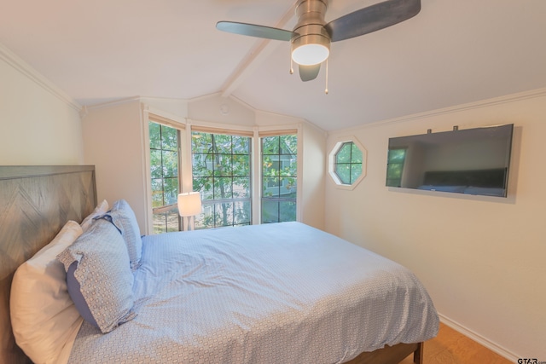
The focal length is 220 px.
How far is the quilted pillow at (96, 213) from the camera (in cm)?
175.2
